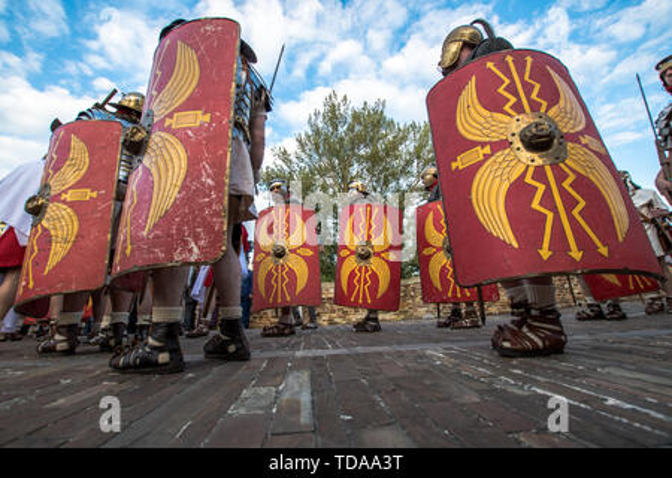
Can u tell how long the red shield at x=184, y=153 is roughly 0.86 m
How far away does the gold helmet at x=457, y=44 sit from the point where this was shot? roughly 1.74 m
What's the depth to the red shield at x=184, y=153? roughly 1.24 m
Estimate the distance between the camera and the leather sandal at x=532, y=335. roughly 1.27 m
